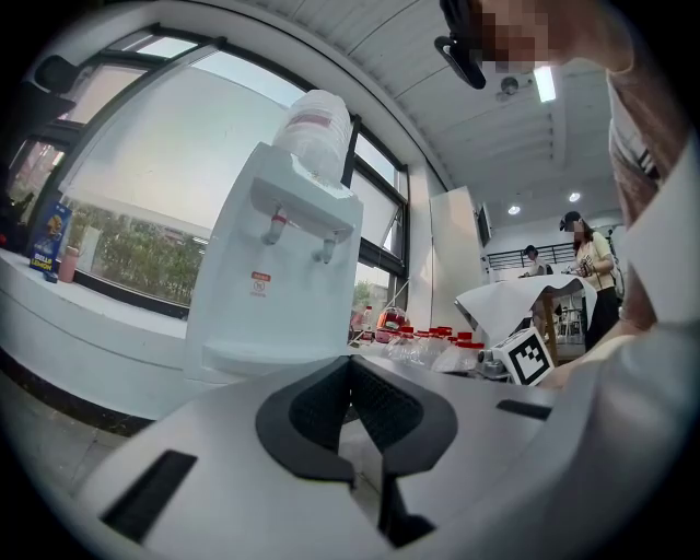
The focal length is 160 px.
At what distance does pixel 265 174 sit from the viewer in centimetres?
25.2

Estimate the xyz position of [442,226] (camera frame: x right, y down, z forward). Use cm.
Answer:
(90.0, -48.9, 144.0)

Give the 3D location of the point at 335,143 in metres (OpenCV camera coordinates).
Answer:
(-0.043, -0.413, 0.428)

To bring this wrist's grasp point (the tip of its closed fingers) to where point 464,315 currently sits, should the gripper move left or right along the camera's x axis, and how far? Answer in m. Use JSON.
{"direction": "right", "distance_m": 0.640}

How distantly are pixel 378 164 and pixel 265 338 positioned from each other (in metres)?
2.12

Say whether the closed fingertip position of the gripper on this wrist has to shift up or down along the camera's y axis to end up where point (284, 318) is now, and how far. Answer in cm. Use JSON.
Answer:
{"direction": "down", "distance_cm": 2.4}

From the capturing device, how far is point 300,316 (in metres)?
0.31

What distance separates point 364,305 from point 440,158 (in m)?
2.49

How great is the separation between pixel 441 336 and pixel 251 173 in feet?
3.48

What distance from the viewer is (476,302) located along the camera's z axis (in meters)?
0.60

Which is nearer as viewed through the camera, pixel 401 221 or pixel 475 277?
pixel 475 277

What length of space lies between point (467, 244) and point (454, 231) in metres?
0.18

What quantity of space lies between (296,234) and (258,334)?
0.672 ft

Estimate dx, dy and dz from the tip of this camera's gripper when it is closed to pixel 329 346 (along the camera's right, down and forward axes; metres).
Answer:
(-0.049, 0.092, 0.222)

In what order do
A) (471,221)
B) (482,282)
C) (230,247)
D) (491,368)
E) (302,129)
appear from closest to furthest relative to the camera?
(491,368)
(230,247)
(302,129)
(482,282)
(471,221)

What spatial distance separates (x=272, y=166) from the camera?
0.26 m

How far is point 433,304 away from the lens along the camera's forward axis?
4.440ft

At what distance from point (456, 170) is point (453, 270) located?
82.53 inches

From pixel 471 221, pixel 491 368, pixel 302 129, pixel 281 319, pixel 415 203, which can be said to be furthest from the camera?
pixel 415 203

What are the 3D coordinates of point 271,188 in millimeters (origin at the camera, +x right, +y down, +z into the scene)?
(-140, -160, 262)

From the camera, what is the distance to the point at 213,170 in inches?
25.07

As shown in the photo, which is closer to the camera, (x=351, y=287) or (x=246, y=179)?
(x=246, y=179)

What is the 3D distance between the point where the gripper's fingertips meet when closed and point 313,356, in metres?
0.20

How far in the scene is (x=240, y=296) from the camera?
24.6 centimetres

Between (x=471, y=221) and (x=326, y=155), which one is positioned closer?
(x=326, y=155)

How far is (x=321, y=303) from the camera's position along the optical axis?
345mm

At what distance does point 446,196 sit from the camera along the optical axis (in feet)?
4.76
